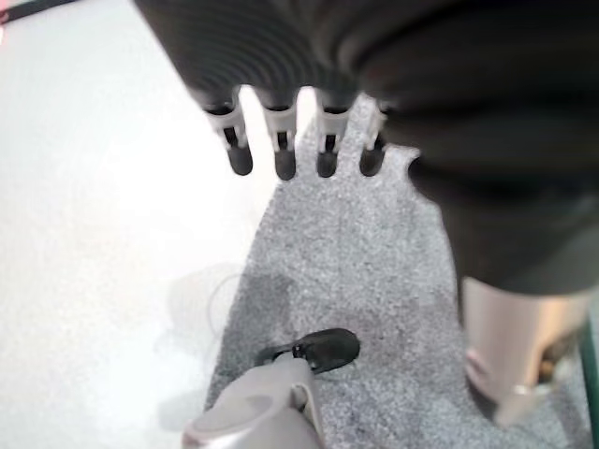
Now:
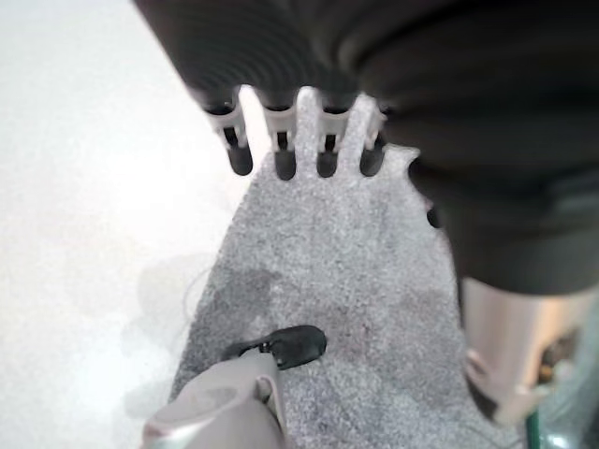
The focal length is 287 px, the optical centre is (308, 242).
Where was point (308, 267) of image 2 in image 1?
[337, 270]
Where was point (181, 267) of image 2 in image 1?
[211, 273]
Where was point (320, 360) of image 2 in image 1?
[354, 364]
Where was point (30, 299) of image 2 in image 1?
[71, 309]
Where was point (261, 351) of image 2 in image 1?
[294, 355]
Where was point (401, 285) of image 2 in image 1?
[435, 286]
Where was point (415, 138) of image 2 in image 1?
on the gripper
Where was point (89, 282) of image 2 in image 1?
[126, 291]
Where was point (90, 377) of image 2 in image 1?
[129, 383]
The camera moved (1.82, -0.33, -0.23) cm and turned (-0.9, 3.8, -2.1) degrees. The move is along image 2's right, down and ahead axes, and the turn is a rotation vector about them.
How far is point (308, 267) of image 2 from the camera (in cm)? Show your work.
Same point in image 1: (337, 270)
Lens distortion: small
With the camera's turn undone = (337, 270) rotated by (0.9, -3.8, 2.1) degrees = (317, 266)
Parallax in x = 317 - 308 = 9 px, too small to triangulate
Estimated depth ≈ 63.0 cm
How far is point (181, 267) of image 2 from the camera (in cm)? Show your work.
Same point in image 1: (211, 273)
Lens distortion: small
With the camera's turn undone = (211, 273) rotated by (0.9, -3.8, 2.1) degrees = (188, 265)
Parallax in x = 188 - 181 = 7 px, too small to triangulate
Estimated depth ≈ 62.4 cm
